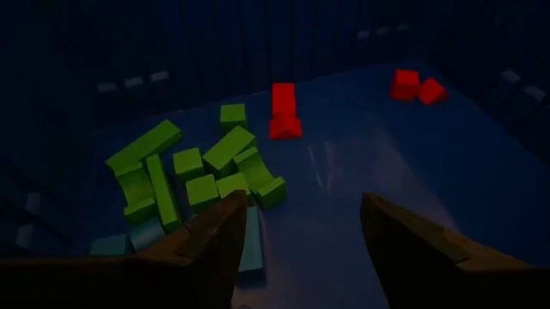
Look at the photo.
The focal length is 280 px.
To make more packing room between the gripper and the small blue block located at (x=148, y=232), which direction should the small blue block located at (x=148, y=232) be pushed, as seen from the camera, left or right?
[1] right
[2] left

[2] left

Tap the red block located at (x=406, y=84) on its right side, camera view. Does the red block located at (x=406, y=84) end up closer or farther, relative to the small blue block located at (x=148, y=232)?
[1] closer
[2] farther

[1] closer

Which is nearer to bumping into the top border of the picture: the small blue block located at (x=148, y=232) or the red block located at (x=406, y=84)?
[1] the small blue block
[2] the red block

[2] the red block

